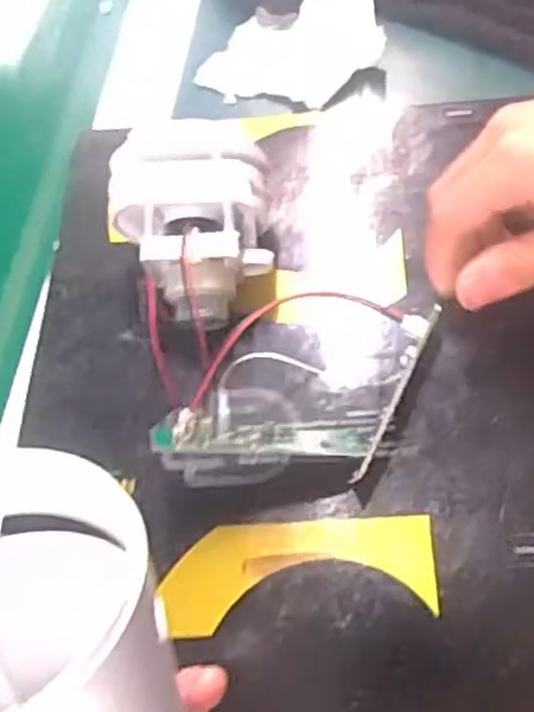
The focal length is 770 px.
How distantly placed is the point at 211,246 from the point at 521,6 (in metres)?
0.235

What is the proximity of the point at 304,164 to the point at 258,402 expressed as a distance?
0.453 ft

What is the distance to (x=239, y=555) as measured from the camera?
0.305m

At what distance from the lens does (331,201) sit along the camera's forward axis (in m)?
0.385

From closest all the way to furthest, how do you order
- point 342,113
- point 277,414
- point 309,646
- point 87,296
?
1. point 309,646
2. point 277,414
3. point 87,296
4. point 342,113

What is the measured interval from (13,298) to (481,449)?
104.4 cm

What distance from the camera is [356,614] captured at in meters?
0.290

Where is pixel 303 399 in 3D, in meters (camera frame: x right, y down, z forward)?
(0.016, 0.019, 0.337)

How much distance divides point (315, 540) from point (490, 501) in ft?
0.236

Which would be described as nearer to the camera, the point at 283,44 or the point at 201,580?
the point at 201,580

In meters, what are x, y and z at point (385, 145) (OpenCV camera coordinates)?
(0.062, -0.111, 0.397)

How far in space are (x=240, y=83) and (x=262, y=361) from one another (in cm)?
17.7

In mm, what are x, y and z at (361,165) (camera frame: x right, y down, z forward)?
(49, -99, 392)

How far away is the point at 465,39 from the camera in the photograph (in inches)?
16.94

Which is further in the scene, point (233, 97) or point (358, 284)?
point (233, 97)

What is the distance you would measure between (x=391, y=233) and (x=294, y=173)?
0.063 m

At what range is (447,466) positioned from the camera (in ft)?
1.028

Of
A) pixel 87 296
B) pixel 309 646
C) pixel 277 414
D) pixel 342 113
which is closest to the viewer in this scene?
pixel 309 646

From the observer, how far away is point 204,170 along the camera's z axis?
0.327 meters

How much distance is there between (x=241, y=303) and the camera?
0.359m

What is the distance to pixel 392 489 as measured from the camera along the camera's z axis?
31.2 centimetres

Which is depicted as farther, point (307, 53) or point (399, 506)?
point (307, 53)

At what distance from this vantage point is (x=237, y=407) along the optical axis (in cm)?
33.5
